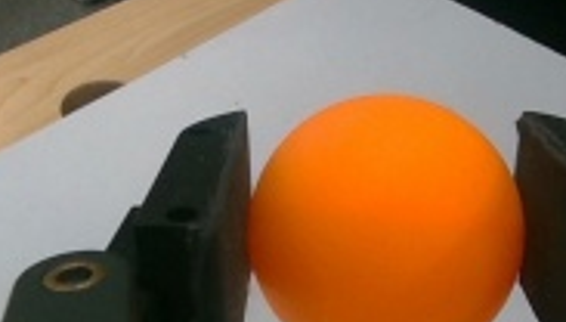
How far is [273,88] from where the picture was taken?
42.5cm

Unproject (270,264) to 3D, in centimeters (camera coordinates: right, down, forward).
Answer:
(-0.2, 1.6, 10.5)

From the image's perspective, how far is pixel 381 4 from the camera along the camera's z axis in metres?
0.508

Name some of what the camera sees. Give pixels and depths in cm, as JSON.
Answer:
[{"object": "orange ball", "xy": [385, 230], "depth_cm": 9.5}]

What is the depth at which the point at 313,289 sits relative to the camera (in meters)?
0.099

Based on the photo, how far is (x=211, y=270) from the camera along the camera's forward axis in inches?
3.22

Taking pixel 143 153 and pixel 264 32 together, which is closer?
pixel 143 153

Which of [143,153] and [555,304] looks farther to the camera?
[143,153]

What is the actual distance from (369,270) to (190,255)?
2.8cm

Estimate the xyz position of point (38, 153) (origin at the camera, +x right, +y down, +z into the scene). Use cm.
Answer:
(-12.9, -0.3, 37.1)

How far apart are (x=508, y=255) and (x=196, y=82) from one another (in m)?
0.342

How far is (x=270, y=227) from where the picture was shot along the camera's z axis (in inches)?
4.10

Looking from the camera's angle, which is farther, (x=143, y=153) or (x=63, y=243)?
(x=143, y=153)

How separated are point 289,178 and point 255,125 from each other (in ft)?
0.969

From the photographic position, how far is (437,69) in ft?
1.484

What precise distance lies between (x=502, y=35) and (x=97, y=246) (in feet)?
1.072

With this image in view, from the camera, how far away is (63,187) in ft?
1.159

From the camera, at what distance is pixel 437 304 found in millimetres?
95
